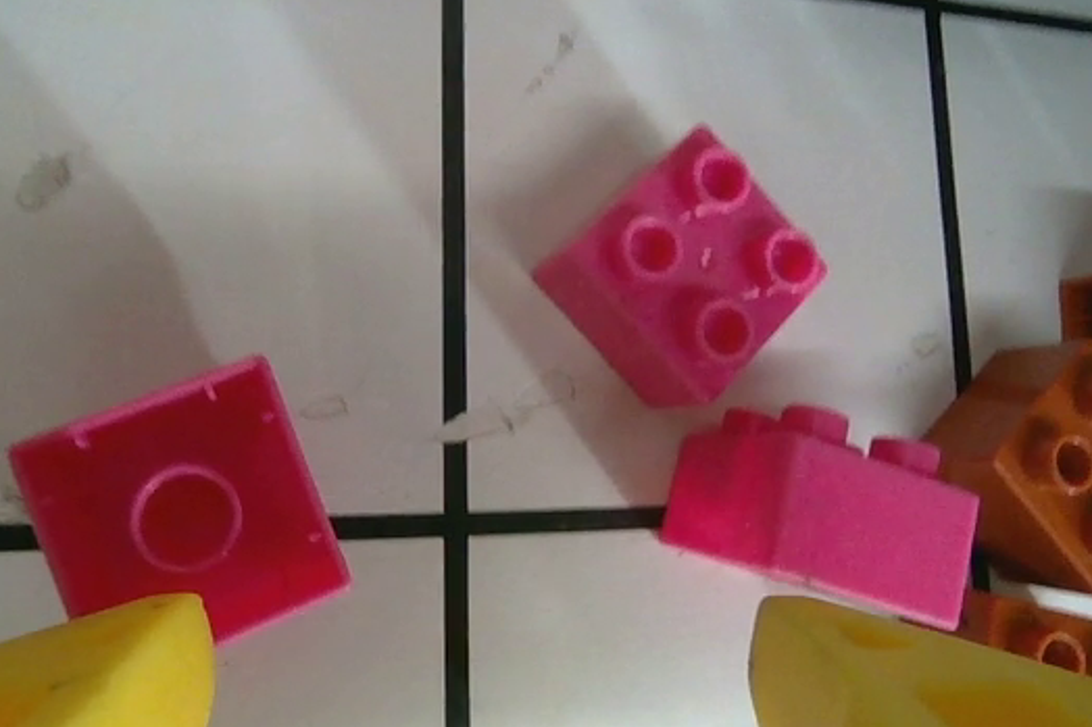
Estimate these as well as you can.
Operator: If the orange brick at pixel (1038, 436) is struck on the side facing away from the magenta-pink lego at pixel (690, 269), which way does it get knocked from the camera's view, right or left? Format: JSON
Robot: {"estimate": "left"}
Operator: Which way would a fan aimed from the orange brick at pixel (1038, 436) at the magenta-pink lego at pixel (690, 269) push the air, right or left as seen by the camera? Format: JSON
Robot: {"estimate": "left"}
